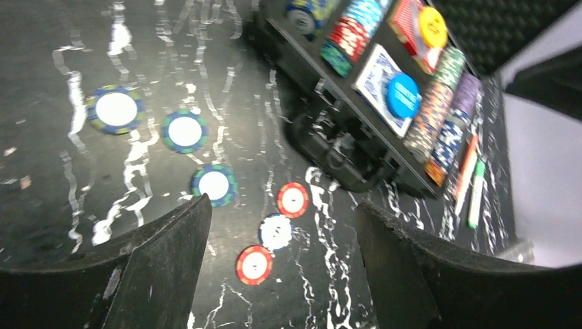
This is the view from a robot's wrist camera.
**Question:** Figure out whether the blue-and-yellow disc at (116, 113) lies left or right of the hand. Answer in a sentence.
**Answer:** To grasp the blue-and-yellow disc at (116, 113), the jaws have to slide left.

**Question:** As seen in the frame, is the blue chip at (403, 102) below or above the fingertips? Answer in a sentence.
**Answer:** The blue chip at (403, 102) appears above the fingertips in the frame.

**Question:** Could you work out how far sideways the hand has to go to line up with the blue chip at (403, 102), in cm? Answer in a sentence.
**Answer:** Seen from the wrist camera, the blue chip at (403, 102) is offset from the fingertips by 13 cm to the right.

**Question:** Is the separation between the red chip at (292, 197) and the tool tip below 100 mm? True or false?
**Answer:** false

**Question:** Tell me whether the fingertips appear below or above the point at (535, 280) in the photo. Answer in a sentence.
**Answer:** The fingertips appear above the point at (535, 280) in the photo.

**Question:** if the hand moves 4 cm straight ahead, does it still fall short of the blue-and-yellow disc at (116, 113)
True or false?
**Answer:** true

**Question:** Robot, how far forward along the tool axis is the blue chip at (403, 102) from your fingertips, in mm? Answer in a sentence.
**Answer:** Moving straight along its axis, the tool tip reaches the level of the blue chip at (403, 102) after 183 mm.

